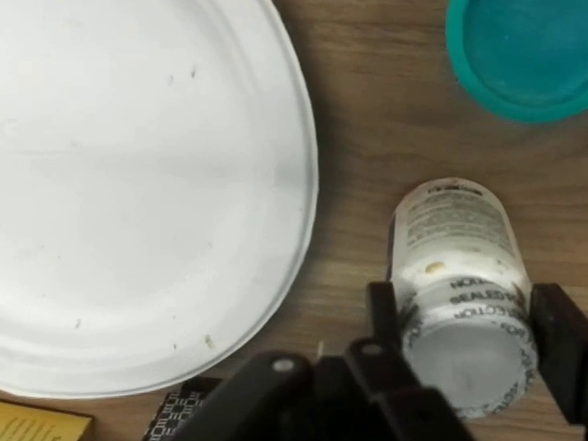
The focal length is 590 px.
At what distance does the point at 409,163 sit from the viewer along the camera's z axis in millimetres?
224

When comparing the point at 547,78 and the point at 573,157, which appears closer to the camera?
the point at 547,78

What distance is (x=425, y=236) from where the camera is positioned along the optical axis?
183 millimetres

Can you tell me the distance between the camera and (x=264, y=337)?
26.8 cm

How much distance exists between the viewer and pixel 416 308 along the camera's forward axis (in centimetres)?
15.9

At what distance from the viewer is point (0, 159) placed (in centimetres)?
24.8

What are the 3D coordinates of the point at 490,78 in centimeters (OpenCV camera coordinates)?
(5.3, -3.9, 15.8)

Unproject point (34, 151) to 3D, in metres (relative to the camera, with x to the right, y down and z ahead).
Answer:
(-0.100, -0.027, 0.245)

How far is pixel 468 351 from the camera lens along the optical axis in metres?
0.153

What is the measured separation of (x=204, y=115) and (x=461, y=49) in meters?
0.106

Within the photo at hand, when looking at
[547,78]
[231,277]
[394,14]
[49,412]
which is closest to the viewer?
[547,78]

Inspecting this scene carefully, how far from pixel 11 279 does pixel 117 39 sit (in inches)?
4.69

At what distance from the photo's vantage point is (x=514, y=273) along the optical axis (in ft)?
0.542

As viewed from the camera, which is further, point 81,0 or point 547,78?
point 81,0

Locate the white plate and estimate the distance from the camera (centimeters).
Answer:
(80,163), 24.4 centimeters

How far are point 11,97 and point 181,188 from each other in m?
0.069

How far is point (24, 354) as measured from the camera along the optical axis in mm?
268

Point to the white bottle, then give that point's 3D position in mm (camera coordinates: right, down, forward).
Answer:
[464,265], at (48, 13, 164)

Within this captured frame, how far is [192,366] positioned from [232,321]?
0.091 ft
